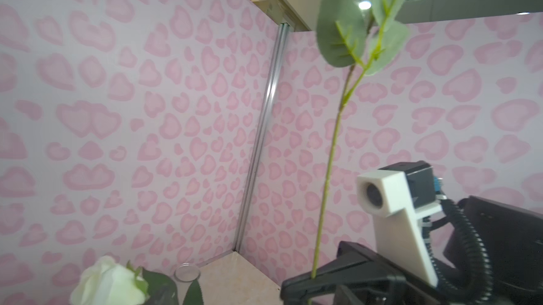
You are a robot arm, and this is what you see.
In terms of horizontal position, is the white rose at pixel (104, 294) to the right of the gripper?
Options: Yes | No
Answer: No
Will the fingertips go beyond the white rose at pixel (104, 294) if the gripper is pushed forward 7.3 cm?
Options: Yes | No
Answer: Yes
